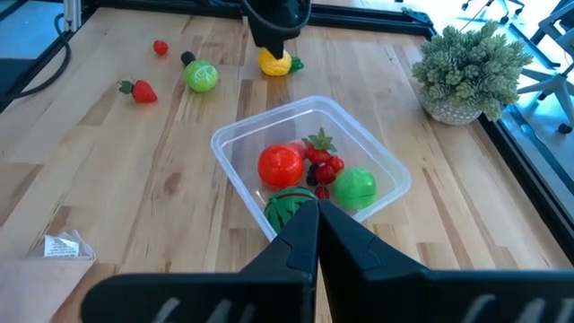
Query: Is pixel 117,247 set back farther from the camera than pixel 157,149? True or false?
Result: false
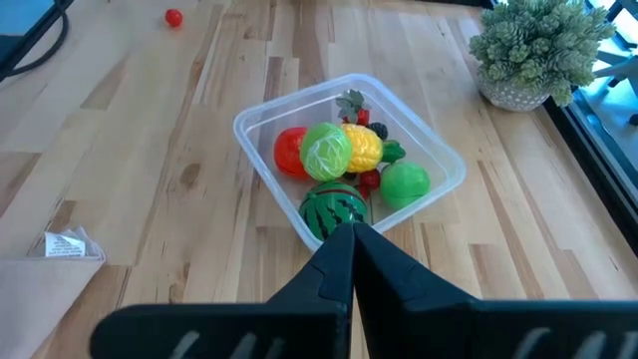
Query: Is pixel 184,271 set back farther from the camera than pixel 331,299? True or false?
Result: true
